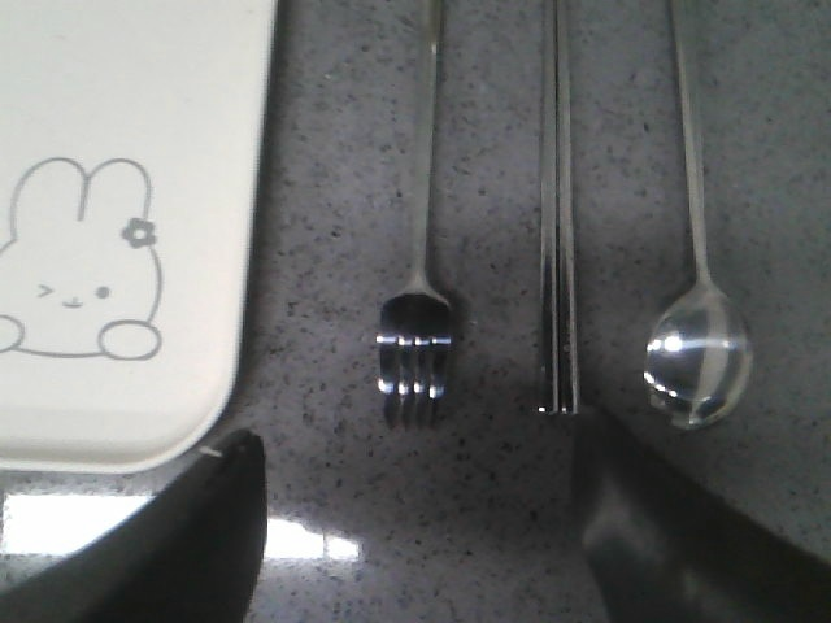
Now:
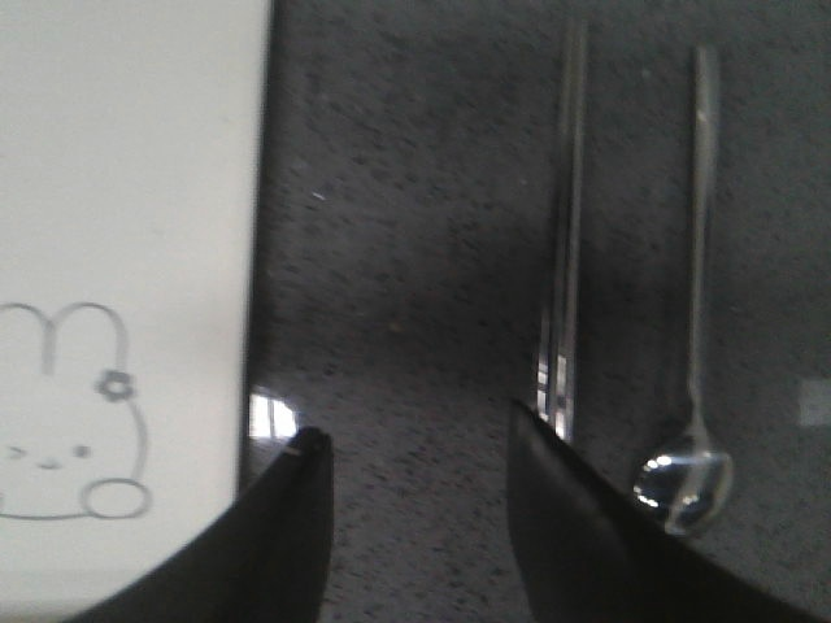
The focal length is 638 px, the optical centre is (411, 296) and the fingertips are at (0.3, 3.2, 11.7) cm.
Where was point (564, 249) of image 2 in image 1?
[555, 121]
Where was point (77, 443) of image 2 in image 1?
[100, 284]
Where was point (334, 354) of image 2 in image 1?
[339, 217]
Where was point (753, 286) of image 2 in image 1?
[752, 164]
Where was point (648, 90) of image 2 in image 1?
out of view
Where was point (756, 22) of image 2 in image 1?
out of view
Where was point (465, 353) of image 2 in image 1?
[466, 220]
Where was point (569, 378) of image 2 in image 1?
[568, 239]
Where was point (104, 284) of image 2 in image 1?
[137, 142]
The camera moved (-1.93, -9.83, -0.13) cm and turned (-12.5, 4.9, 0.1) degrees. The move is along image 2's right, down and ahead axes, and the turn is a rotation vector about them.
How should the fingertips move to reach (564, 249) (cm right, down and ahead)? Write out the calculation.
Match in image 1: (555, 121)
Lens distortion: small
Without the rotation = (555, 121) rotated by (12.5, -4.9, -0.1) degrees = (508, -37)
Parallax in y = -37 - 249 = -286 px
Pixels from centre = -37 - 296 = -333 px
Depth = (focal length × move down - pixels from centre × move ahead) / parallax = (638 × (-9.83) - (-333) × (-0.13)) / (-286) = (-6271.54 - 43.29) / (-286) = -6314.83 / (-286) = 22.1 cm
Right of the camera = (x - centre x) × depth / focal length = (564 - 411) × 22.1 / 638 = 5.3 cm
Down from the camera = (y - centre y) × depth / focal length = (249 - 296) × 22.1 / 638 = -1.6 cm
Offset = (right, down, depth) - fingertips = (5.3, -1.6, 22.1) - (0.3, 3.2, 11.7) = (5.0, -4.8, 10.4) cm
If I closed now, would that point be between the fingertips? no
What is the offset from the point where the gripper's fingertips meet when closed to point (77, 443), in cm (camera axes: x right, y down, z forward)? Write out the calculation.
Match in image 1: (100, 284)
Lens distortion: small
Without the rotation = (100, 284) rotated by (12.5, -4.9, -0.1) degrees = (19, 138)
Parallax in y = 138 - 443 = -305 px
Pixels from centre = 138 - 296 = -158 px
Depth = (focal length × move down - pixels from centre × move ahead) / parallax = (638 × (-9.83) - (-158) × (-0.13)) / (-305) = (-6271.54 - 20.54) / (-305) = -6292.08 / (-305) = 20.6 cm
Right of the camera = (x - centre x) × depth / focal length = (77 - 411) × 20.6 / 638 = -10.8 cm
Down from the camera = (y - centre y) × depth / focal length = (443 - 296) × 20.6 / 638 = 4.7 cm
Offset = (right, down, depth) - fingertips = (-10.8, 4.7, 20.6) - (0.3, 3.2, 11.7) = (-11.1, 1.5, 8.9) cm
If I closed now, would that point be between the fingertips? no
